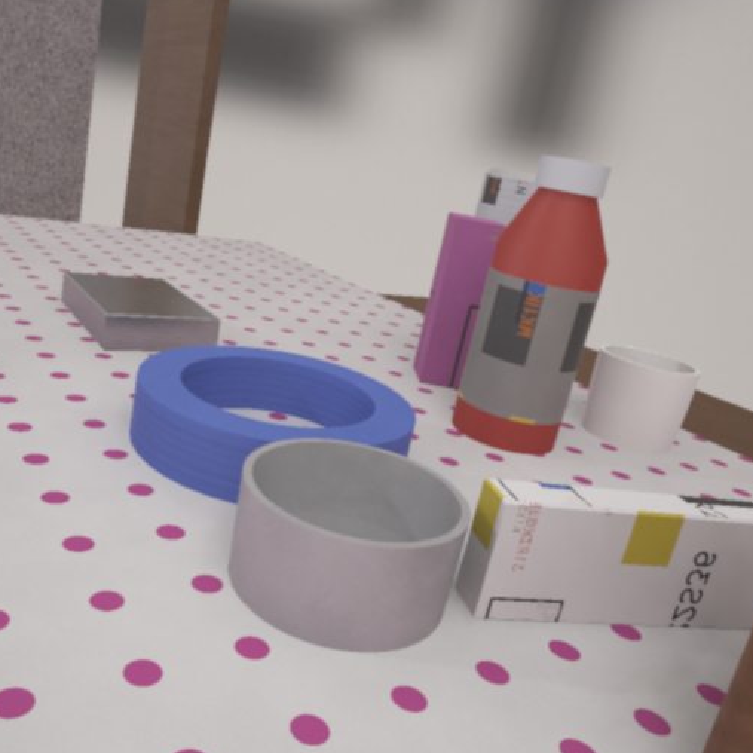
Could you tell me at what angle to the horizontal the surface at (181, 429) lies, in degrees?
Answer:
90
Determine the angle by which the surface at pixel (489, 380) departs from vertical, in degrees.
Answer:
0
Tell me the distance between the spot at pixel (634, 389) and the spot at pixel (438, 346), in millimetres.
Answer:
102
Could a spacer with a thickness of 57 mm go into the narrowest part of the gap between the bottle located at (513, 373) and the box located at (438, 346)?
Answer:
no
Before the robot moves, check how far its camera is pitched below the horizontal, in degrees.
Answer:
16
